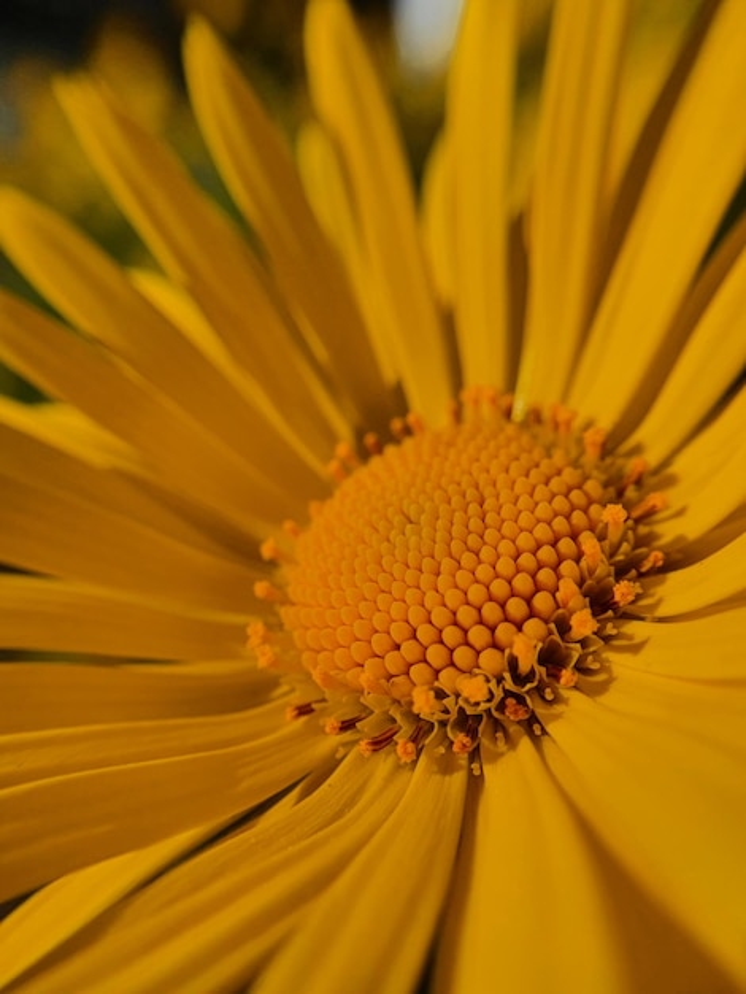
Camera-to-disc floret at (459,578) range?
0.064 m
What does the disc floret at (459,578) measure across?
0.015 m
